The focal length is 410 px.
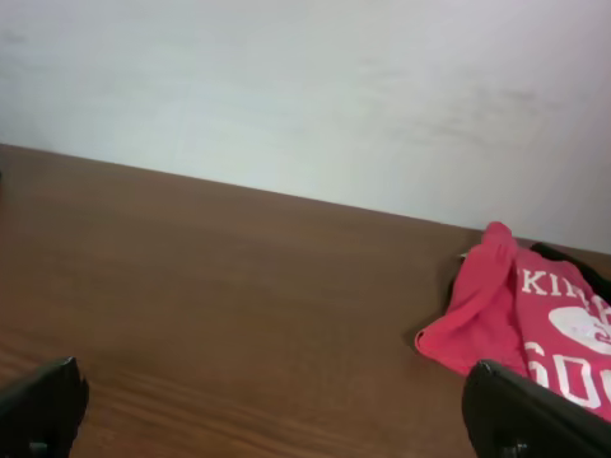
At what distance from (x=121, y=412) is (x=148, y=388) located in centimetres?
2.5

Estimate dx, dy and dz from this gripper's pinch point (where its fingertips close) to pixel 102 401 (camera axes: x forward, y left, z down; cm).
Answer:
(18.0, 13.3, 8.5)

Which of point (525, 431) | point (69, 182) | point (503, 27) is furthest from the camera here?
point (69, 182)

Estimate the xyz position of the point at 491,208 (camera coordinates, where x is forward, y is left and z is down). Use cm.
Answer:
(61.2, -26.6, -3.0)

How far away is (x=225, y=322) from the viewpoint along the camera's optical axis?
14.36 inches

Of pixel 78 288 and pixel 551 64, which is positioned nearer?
pixel 78 288

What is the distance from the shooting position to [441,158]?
0.590 m

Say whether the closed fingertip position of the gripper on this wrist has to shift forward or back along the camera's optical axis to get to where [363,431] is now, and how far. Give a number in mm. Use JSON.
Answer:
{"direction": "forward", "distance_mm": 197}

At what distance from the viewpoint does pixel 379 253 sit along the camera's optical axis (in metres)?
0.519

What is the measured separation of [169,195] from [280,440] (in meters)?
0.399

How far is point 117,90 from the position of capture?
60.3 cm

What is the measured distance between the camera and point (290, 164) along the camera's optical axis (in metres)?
0.622

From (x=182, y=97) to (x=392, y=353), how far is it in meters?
0.459

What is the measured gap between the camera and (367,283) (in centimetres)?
45.7

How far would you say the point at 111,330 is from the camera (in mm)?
334

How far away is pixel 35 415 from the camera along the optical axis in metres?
0.072

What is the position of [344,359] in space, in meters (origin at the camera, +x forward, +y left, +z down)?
(0.349, -0.032, 0.109)

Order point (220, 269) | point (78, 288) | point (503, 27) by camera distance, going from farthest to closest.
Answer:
point (503, 27) > point (220, 269) > point (78, 288)

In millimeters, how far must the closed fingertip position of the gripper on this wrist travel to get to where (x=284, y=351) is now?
261

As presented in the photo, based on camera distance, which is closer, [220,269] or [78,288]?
[78,288]

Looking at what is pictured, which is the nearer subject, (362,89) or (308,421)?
(308,421)

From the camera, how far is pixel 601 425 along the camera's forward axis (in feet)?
0.217

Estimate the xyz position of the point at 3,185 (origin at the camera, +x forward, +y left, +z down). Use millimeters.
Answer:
(534, 416, -61)

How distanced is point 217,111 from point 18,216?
297 millimetres

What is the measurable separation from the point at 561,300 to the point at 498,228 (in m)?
0.167

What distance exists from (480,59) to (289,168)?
0.287 metres

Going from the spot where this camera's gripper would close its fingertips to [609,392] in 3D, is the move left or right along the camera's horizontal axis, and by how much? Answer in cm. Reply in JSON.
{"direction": "right", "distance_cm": 23.2}
